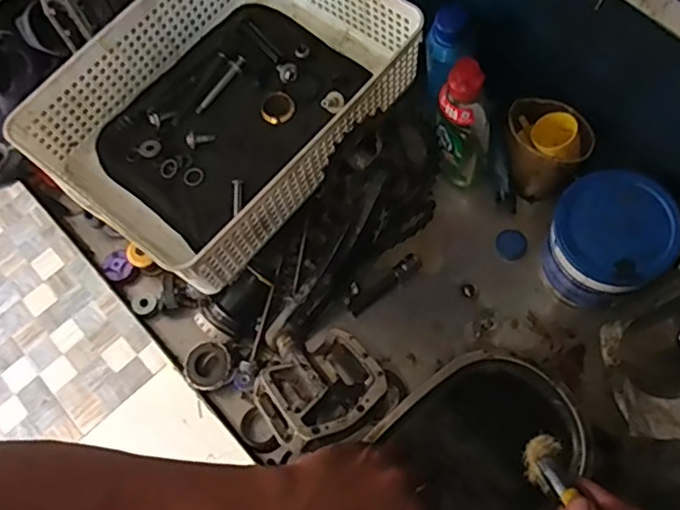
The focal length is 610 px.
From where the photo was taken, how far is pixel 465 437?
530 mm

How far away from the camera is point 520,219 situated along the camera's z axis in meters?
0.609

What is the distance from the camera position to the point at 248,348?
0.582 meters

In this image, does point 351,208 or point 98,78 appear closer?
point 351,208

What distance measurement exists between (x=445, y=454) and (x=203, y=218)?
0.315 m

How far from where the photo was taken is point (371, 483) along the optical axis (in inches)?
17.04

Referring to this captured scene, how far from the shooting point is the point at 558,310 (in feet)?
1.861

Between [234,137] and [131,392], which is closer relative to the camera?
[234,137]

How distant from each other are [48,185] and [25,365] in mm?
1020

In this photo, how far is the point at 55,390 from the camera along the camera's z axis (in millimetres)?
1498

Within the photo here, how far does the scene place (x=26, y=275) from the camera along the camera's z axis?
162.6 cm

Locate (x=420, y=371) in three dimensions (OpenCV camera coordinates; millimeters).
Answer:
(76, 109, 565)

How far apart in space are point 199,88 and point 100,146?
0.117m

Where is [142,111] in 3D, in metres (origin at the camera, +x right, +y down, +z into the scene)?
(-0.202, -0.147, 0.638)

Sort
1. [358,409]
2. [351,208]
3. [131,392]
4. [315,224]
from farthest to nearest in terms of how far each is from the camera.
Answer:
[131,392] → [315,224] → [351,208] → [358,409]

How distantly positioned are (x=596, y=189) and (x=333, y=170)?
9.05 inches

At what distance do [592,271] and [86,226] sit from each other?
51.0 centimetres

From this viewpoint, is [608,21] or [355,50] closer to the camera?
[608,21]

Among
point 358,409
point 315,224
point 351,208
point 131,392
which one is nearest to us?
point 358,409

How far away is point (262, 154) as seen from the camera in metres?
0.615

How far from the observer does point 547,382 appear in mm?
532

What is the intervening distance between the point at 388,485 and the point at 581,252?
0.247 meters

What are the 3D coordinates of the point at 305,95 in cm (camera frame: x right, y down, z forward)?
(-3.5, -16.3, 62.4)
